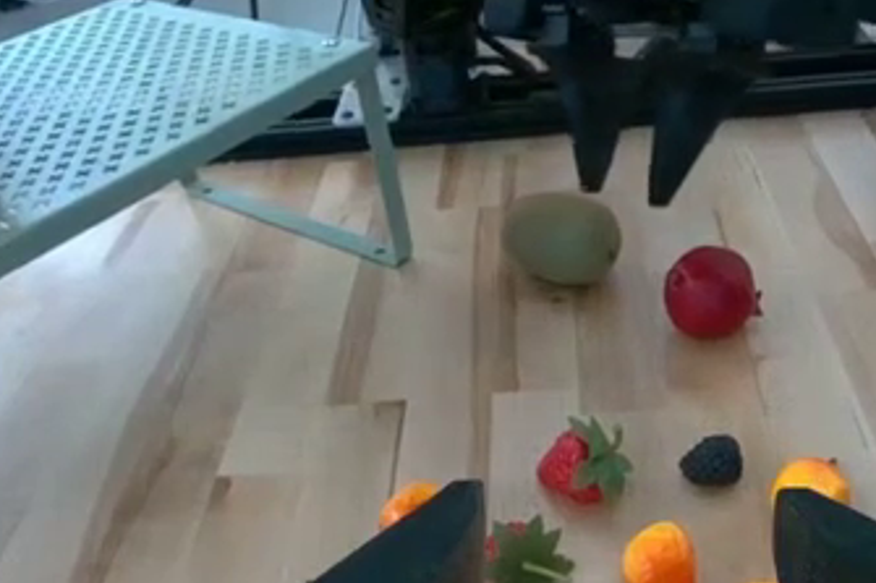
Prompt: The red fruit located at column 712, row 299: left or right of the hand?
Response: Right.

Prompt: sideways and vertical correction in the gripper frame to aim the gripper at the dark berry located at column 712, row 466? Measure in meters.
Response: Right 0.057 meters and down 0.107 meters.

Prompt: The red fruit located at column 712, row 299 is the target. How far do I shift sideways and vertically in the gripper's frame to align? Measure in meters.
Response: Right 0.068 meters and down 0.055 meters.

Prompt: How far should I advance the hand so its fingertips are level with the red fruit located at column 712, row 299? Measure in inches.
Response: Approximately 12.4 inches.

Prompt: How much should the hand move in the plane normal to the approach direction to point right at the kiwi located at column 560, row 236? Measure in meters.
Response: Left 0.008 meters and down 0.034 meters.

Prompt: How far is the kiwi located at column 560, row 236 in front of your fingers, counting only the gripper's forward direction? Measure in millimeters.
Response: Approximately 367 millimeters.

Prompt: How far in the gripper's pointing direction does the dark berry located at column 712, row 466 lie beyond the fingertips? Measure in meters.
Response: Approximately 0.232 meters.

